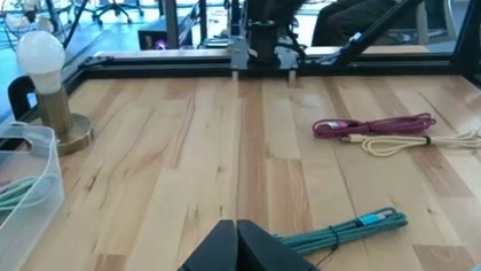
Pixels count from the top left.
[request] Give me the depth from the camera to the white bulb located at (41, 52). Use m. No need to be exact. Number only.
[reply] 0.46
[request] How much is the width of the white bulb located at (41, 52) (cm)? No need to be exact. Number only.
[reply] 5
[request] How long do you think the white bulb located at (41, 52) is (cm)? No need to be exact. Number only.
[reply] 8
